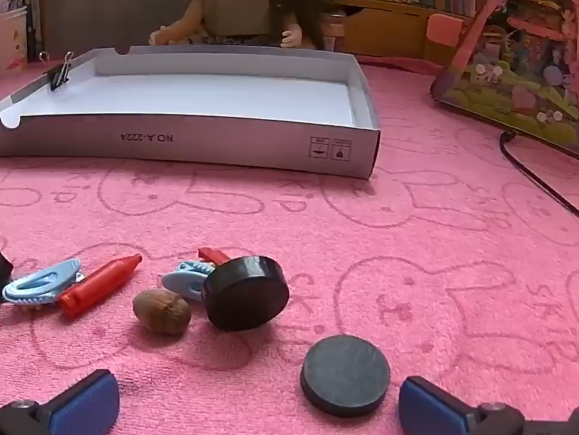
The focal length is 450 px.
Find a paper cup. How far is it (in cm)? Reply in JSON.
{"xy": [1, 31], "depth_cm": 47.0}
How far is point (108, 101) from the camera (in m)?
0.391
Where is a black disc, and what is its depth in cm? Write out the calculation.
Position in the image: (345, 375)
Opposite edges: (303, 362), (386, 390)
Size in pixels = sqrt((386 - 303)**2 + (390 - 362)**2) = 88 px
Real size ~ 3.3 cm
Depth = focal length * real size / size in pixels = 450 * 3.3 / 88 = 16.9 cm
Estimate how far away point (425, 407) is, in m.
0.119
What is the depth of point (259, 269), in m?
0.163
